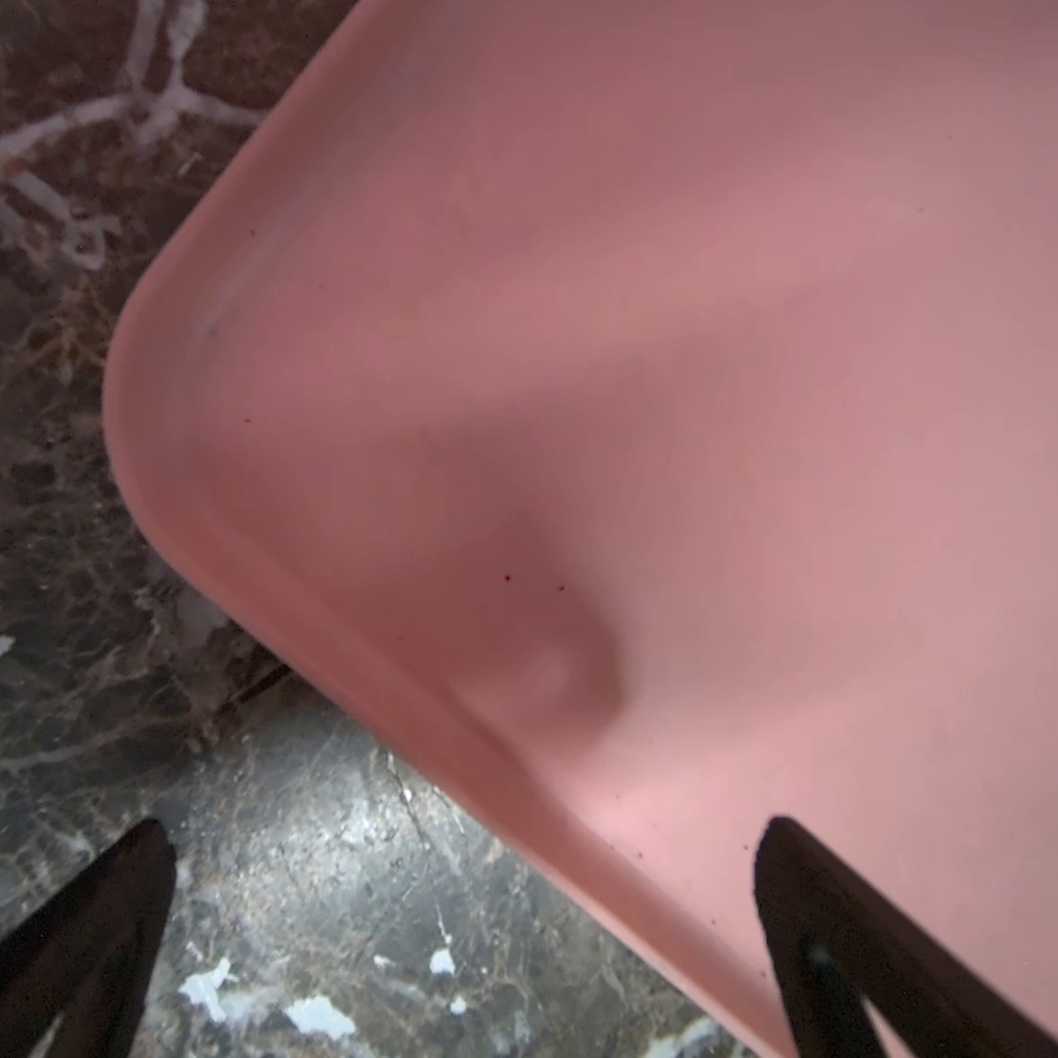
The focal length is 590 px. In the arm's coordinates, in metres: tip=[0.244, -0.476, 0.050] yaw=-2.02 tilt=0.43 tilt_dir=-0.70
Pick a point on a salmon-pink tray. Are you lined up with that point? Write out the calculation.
Salmon-pink tray: pixel (712, 387)
Going straight down, the gripper lands at: (436, 771)
Offset right in the image ≈ 0.058 m
Offset up in the image ≈ 0.073 m
Image right, in the arm's axes = (cos(yaw), sin(yaw)) = (cos(-2.02), sin(-2.02)) = (-0.434, -0.901)
Image up, in the arm's axes = (-sin(yaw), cos(yaw)) = (0.901, -0.434)
Move = offset right × image right + offset up × image up = 0.058 × (-0.434, -0.901) + 0.073 × (0.901, -0.434) = (0.041, -0.084) m
Goal = tip + move = (0.244, -0.476) + (0.041, -0.084) = (0.285, -0.560) m
Distance to move = √(0.041² + (-0.084)²) = 0.093 m
Lined up (within 0.02 m)? 0.093 ≥ 0.02, so no
